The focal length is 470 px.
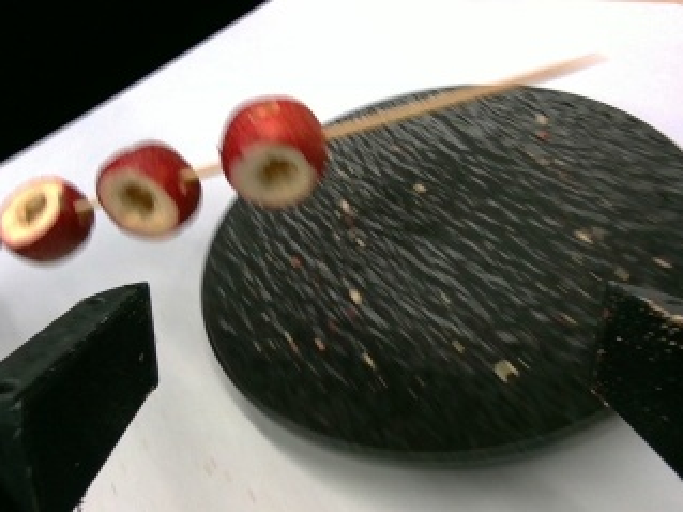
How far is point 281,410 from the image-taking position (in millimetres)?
161

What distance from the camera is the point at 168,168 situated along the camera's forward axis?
0.142m

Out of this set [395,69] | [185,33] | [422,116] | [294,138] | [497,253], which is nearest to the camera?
[294,138]

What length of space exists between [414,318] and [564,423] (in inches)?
2.61

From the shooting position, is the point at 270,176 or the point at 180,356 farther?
the point at 180,356

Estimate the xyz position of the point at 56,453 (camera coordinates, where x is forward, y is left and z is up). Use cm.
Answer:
(6.0, 3.8, -2.6)

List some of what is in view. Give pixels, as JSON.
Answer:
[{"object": "skewer", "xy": [476, 95]}]

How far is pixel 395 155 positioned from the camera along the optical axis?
0.253 metres

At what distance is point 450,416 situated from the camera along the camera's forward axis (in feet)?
0.485

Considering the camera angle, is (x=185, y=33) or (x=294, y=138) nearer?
(x=294, y=138)

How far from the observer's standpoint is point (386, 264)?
0.209 metres

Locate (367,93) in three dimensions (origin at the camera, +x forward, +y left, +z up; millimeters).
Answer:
(335, -18, 117)

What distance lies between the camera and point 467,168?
233mm

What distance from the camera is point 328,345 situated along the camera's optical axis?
184mm

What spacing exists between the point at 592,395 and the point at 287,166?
0.113 metres

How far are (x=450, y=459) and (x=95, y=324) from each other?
10.7 cm

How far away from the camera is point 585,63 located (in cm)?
27.0

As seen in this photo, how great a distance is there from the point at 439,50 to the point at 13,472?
361 mm
